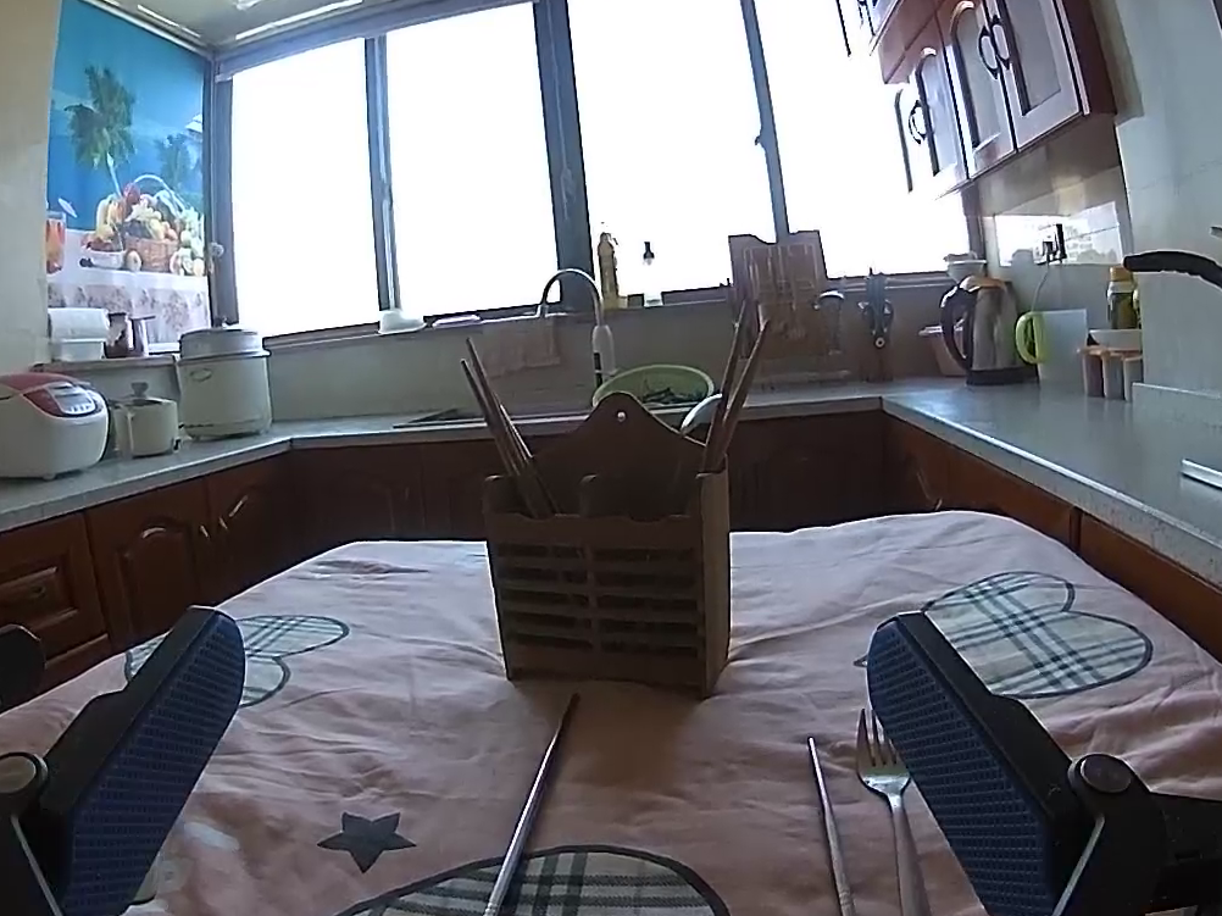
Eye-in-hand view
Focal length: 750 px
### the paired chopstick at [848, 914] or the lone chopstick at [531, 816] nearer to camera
the paired chopstick

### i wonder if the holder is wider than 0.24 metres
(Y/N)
N

